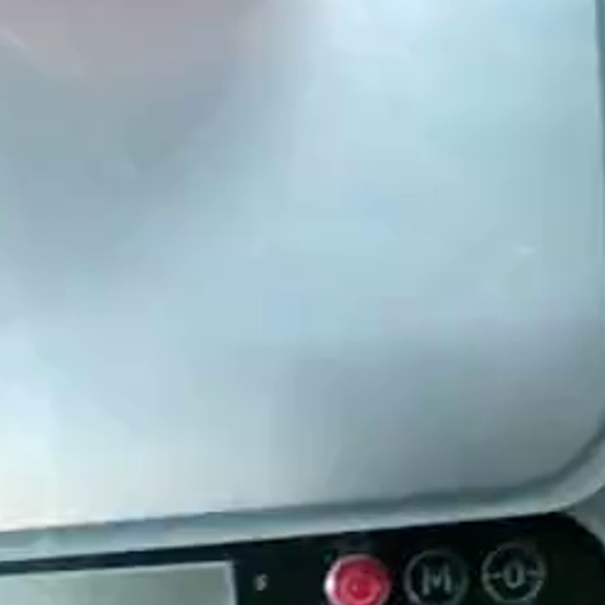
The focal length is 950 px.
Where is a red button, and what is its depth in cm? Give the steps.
Location: (358, 581)
Opposite edges: (326, 584), (390, 584)
Size in pixels = 390 - 326 = 64 px
Real size ~ 1.2 cm
Depth = focal length * real size / size in pixels = 950 * 1.2 / 64 = 17.8 cm
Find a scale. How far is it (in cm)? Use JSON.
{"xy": [202, 278], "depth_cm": 15.7}
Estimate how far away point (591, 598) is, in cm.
18.0
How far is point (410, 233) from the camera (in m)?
0.156
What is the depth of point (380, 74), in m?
0.154
